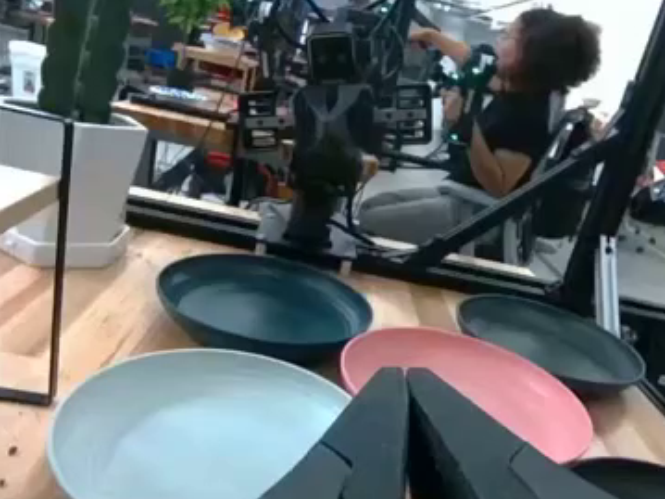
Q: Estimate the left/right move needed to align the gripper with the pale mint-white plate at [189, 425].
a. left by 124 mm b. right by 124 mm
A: a. left by 124 mm
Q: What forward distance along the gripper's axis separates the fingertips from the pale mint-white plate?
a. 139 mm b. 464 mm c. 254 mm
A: c. 254 mm
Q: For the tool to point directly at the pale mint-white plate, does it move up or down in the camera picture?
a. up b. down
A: b. down
